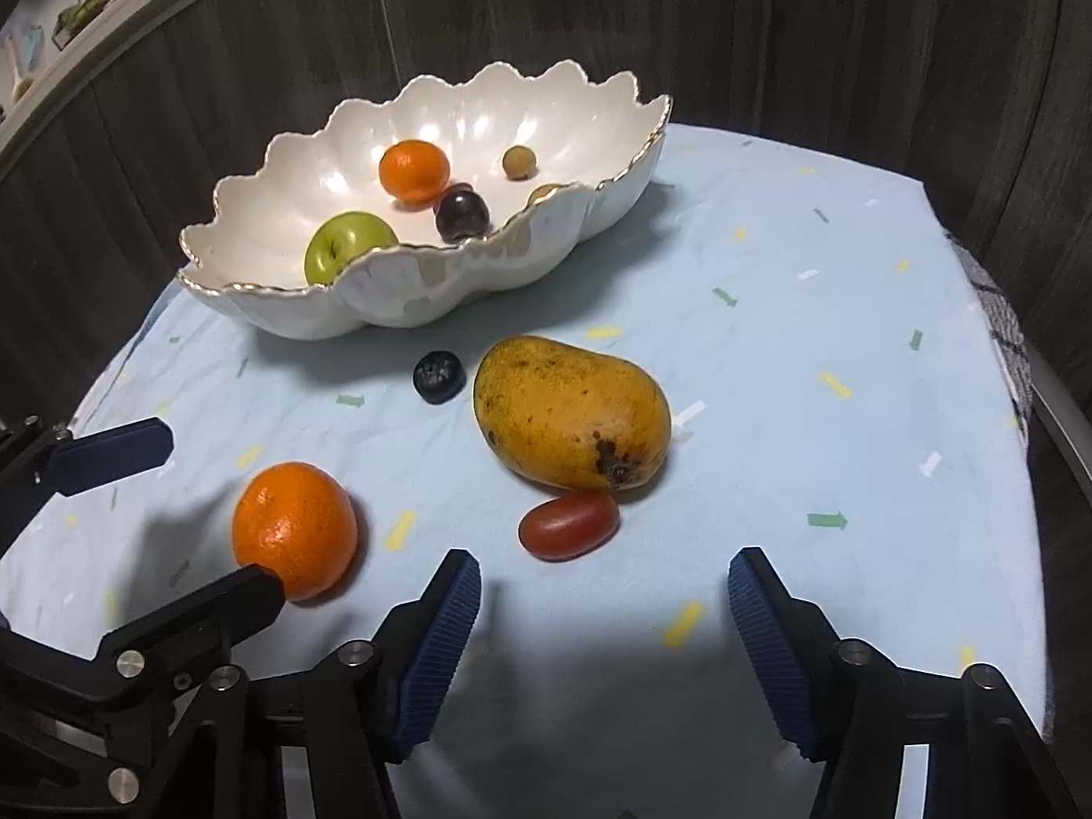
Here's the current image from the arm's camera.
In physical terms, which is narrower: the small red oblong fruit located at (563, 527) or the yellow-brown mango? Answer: the small red oblong fruit
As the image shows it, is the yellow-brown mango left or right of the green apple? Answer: right
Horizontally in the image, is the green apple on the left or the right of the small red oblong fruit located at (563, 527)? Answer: left
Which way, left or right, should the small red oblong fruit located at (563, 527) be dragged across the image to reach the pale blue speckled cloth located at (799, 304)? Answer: right
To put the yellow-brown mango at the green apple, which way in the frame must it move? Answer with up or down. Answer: up
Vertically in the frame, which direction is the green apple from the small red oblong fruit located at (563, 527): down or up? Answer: up
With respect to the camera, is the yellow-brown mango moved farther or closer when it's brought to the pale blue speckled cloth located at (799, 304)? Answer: farther
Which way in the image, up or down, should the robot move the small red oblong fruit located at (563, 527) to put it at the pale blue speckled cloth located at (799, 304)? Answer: up
